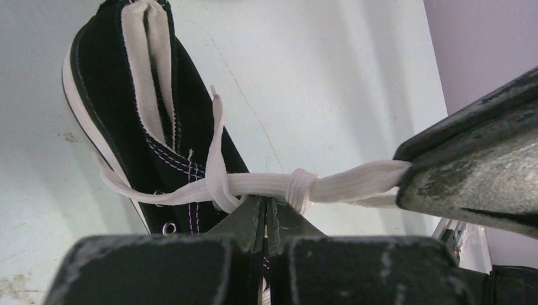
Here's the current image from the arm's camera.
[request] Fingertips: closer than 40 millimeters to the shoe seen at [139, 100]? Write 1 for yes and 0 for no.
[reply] 0
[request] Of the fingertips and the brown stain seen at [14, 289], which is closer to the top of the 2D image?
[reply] the fingertips
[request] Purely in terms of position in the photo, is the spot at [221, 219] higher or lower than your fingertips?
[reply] lower
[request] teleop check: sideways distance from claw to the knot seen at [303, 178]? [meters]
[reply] 0.015 meters right
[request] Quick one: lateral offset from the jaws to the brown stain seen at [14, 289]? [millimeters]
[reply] 112 millimeters left
